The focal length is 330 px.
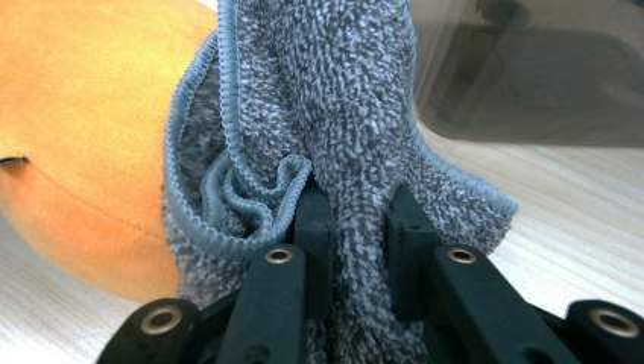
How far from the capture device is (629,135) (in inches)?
8.34

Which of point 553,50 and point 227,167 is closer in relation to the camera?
point 227,167

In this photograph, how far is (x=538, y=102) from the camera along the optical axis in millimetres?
180

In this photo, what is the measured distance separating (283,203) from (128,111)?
0.07 metres

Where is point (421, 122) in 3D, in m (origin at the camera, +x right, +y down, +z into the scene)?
(0.067, -0.040, 0.222)

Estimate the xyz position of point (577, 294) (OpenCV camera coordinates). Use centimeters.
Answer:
(13.2, 5.9, 16.9)

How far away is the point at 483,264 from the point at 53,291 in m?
0.19

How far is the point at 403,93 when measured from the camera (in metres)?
0.09

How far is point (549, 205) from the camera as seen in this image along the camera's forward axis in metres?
0.20

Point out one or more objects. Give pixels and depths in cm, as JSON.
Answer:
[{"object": "grey cloth", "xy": [334, 97], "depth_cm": 8.8}]

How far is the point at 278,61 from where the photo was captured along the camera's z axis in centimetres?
10.0

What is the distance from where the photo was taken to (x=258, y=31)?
10.1 cm

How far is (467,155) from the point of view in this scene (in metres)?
0.21

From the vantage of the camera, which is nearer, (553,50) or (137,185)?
(137,185)

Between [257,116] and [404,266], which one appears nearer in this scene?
[404,266]

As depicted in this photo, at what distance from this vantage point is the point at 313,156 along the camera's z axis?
0.09 meters

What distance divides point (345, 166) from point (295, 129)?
0.02m

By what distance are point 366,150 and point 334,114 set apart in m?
0.01
